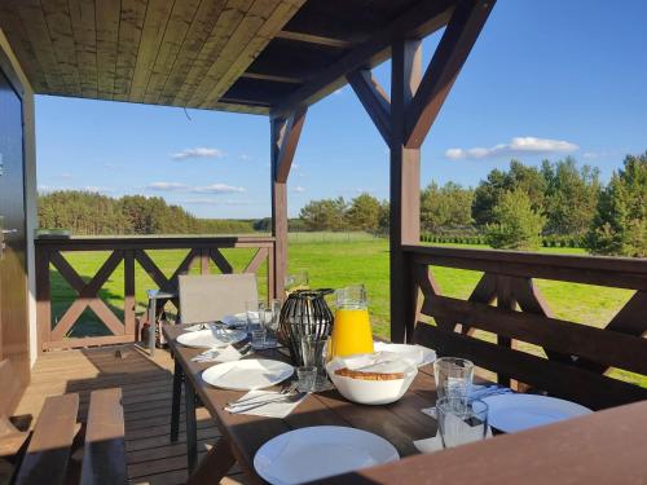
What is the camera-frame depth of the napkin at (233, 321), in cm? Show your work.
Edges: (220, 321), (246, 317)
Real size across the line of sight ~ 11.0 cm
Size in pixels = sqrt((246 - 220)**2 + (321 - 317)**2) = 26 px
Focal length ~ 470 px
Depth = focal length * real size / size in pixels = 470 * 11.0 / 26 = 198.8 cm
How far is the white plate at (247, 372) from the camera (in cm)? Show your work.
Edges: (201, 376), (294, 372)
Real size across the line of sight ~ 26.0 cm
Size in pixels = sqrt((294 - 201)**2 + (376 - 372)**2) = 93 px
Depth = focal length * real size / size in pixels = 470 * 26.0 / 93 = 131.4 cm
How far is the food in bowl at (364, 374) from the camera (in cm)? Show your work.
Edges: (334, 372), (403, 377)
Real size across the line of sight ~ 15.9 cm
Size in pixels = sqrt((403 - 334)**2 + (377 - 372)**2) = 69 px
Depth = focal length * real size / size in pixels = 470 * 15.9 / 69 = 108.3 cm
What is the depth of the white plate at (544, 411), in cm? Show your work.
Edges: (487, 423), (588, 408)
Real size across the line of sight ~ 22.8 cm
Size in pixels = sqrt((588 - 487)**2 + (423 - 408)**2) = 102 px
Depth = focal length * real size / size in pixels = 470 * 22.8 / 102 = 105.1 cm
